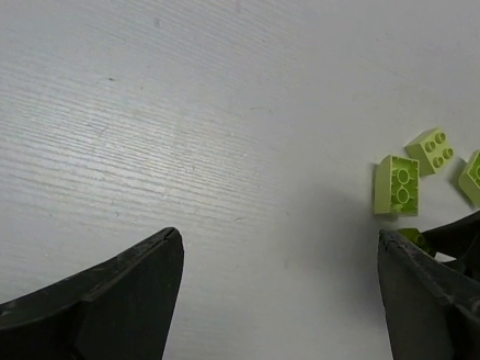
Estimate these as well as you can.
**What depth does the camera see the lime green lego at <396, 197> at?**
I'd say 34.9 centimetres.

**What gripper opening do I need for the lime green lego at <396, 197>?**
I'd put it at 3.8 centimetres.

